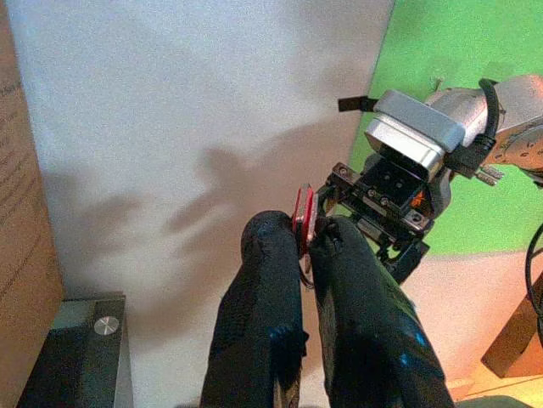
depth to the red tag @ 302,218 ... 9 centimetres
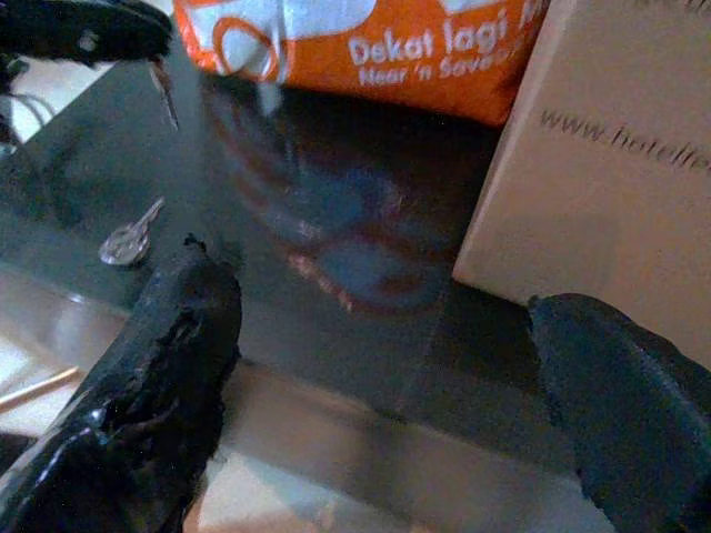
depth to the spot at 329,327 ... 24 centimetres
